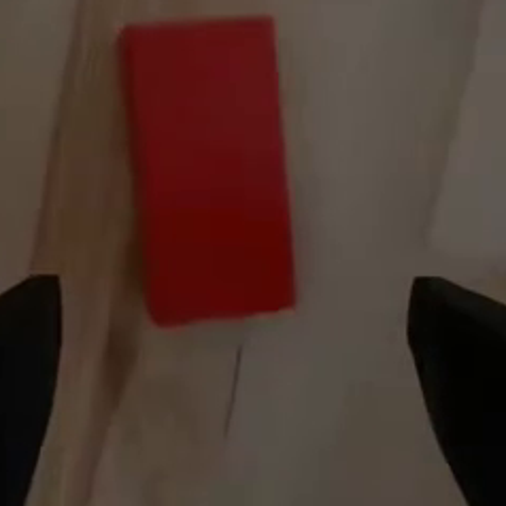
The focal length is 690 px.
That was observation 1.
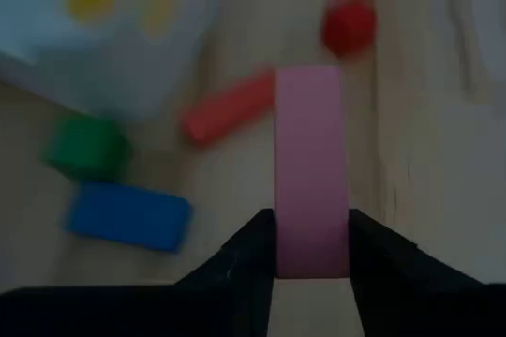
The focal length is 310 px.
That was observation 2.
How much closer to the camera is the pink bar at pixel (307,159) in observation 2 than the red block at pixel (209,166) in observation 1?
35 mm
